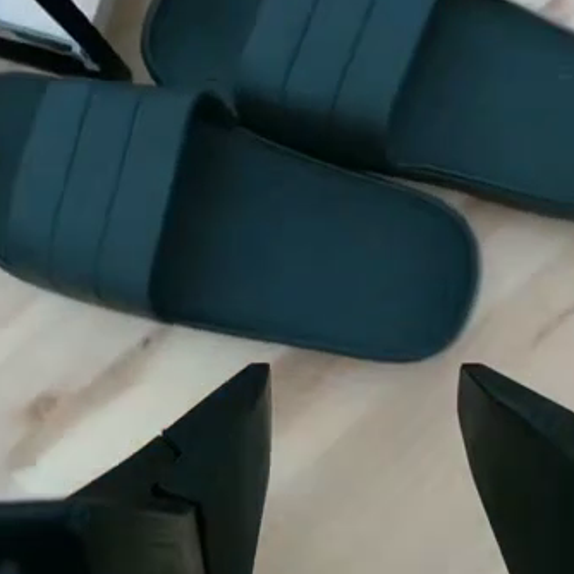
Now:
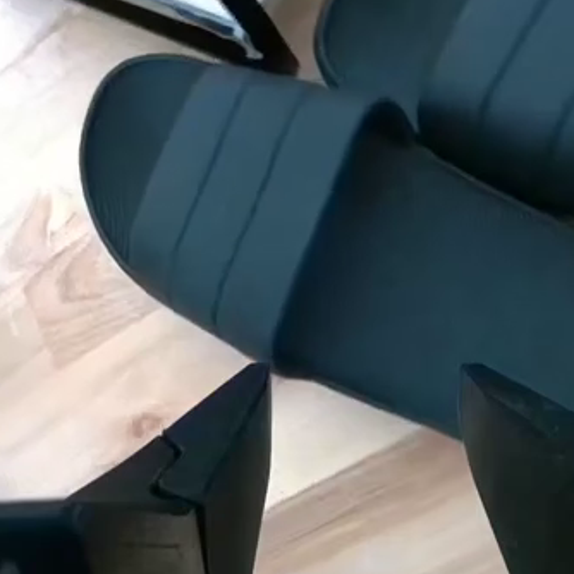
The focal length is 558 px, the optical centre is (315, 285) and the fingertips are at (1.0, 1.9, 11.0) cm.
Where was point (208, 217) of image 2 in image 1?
[76, 204]
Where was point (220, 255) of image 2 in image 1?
[91, 239]
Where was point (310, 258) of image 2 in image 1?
[169, 227]
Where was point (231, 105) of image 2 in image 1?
[81, 111]
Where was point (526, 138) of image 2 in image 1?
[314, 111]
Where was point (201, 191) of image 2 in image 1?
[66, 183]
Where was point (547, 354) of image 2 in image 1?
[358, 272]
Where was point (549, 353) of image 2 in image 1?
[359, 270]
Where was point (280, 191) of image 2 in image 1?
[135, 175]
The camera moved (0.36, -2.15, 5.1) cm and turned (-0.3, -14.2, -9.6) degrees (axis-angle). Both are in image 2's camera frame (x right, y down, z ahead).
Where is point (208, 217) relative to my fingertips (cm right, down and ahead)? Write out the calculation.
Same point in image 1: (76, 204)
Lens distortion: small
Corrected for the turn = (76, 204) rotated by (0.3, 14.2, 9.6) degrees = (242, 181)
Shift in y = 181 - 217 = -36 px
Pixels from centre = 181 - 285 = -104 px
Depth = (focal length · move down - pixels from centre · move ahead) / shift = (558 · (-2.15) - (-104) · 5.1) / (-36) = (-1199.7 - (-530.4)) / (-36) = -669.3 / (-36) = 18.6 cm
Right of the camera = (x - centre x) · depth / focal length = (208 - 315) · 18.6 / 558 = -3.6 cm
Down from the camera = (y - centre y) · depth / focal length = (217 - 285) · 18.6 / 558 = -2.3 cm
From the fingertips = (right, down, depth) - fingertips = (-3.6, -2.3, 18.6) - (1.0, 1.9, 11.0) = (-4.6, -4.2, 7.6) cm
If I closed now, would that point be between the fingertips? no
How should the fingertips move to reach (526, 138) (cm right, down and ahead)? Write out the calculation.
Same point in image 1: (314, 111)
Lens distortion: small
Corrected for the turn = (314, 111) rotated by (0.3, 14.2, 9.6) degrees = (486, 115)
Shift in x = 486 - 526 = -40 px
Pixels from centre = 486 - 315 = 171 px
Depth = (focal length · move right - pixels from centre · move ahead) / shift = (558 · 0.36 - 171 · 5.1) / (-40) = (200.88 - 872.1) / (-40) = -671.22 / (-40) = 16.8 cm
Right of the camera = (x - centre x) · depth / focal length = (526 - 315) · 16.8 / 558 = 6.4 cm
Down from the camera = (y - centre y) · depth / focal length = (138 - 285) · 16.8 / 558 = -4.4 cm
From the fingertips = (right, down, depth) - fingertips = (6.4, -4.4, 16.8) - (1.0, 1.9, 11.0) = (5.4, -6.3, 5.8) cm
If I closed now, would that point be between the fingertips? no
